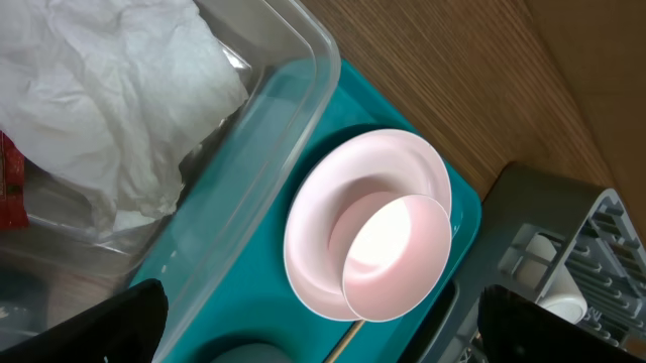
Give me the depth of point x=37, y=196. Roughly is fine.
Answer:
0.20 m
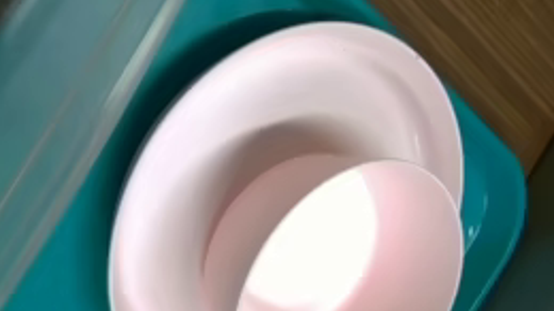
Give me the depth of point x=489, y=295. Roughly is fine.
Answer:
0.41 m
